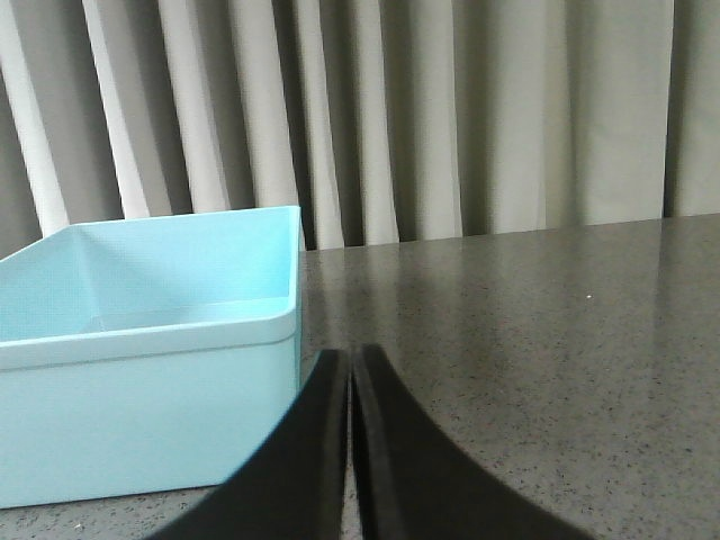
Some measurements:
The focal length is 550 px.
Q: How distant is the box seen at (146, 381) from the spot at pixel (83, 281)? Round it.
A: Approx. 34 centimetres.
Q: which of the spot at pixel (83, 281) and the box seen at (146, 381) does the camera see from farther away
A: The spot at pixel (83, 281).
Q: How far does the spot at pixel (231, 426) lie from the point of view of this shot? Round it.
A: Approx. 30 centimetres.
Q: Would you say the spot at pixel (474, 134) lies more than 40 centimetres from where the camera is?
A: Yep.
